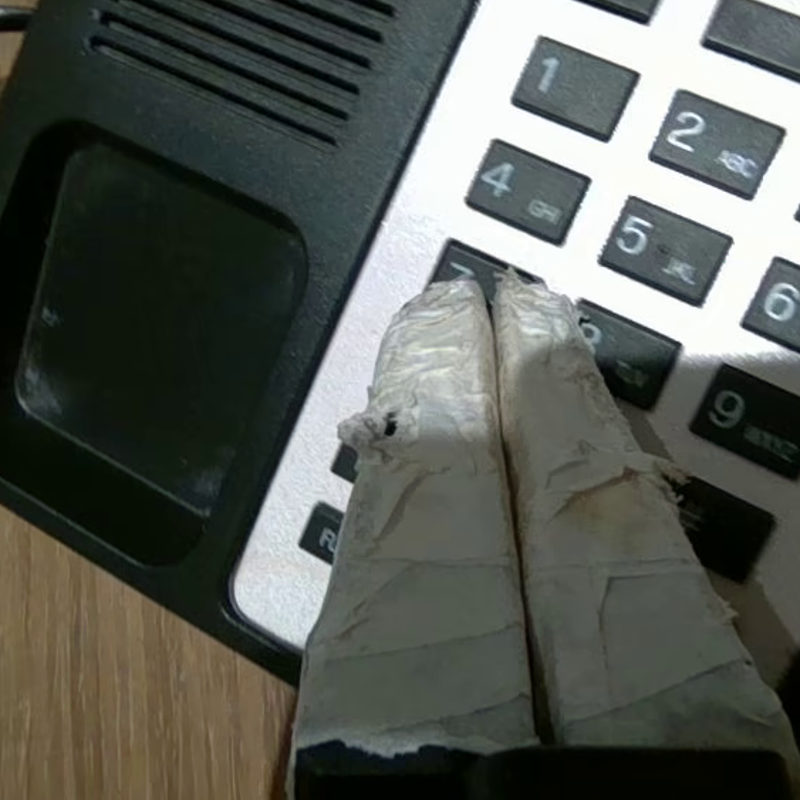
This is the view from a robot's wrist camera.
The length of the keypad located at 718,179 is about 1.5 cm.
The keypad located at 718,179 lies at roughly 11.9 cm from the camera.
